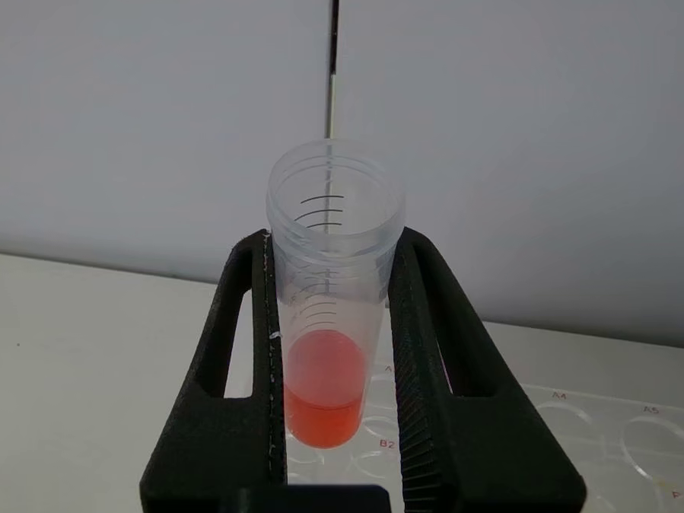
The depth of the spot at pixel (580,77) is 25.1 centimeters.
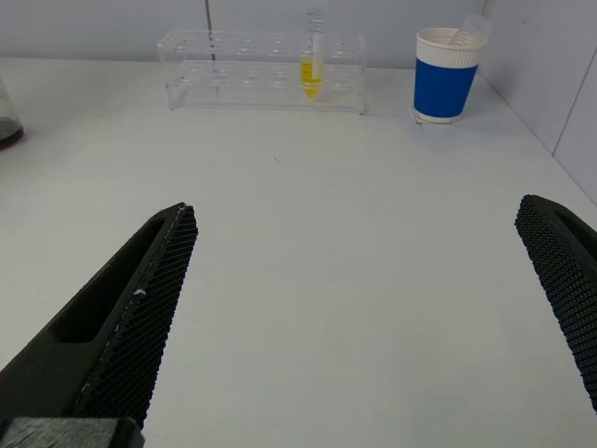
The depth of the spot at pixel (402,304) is 27.9 centimeters.
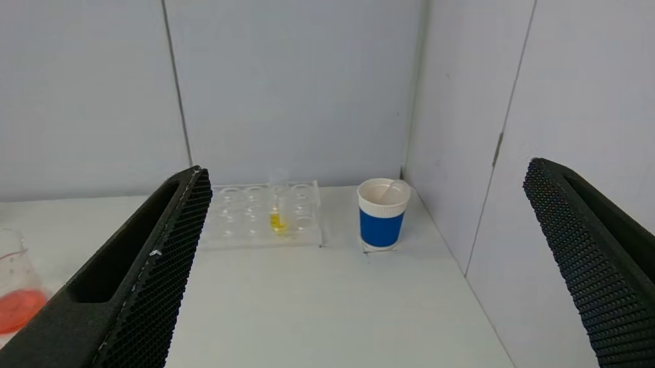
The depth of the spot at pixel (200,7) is 63.1 centimeters.
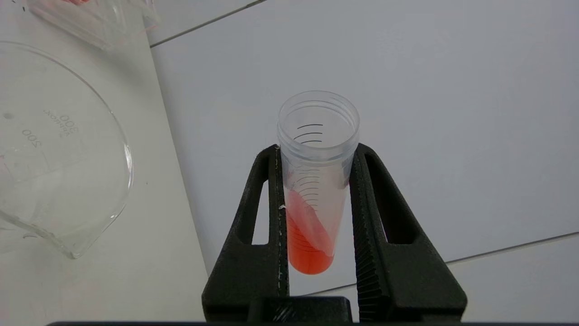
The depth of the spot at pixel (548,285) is 33.6 centimeters.
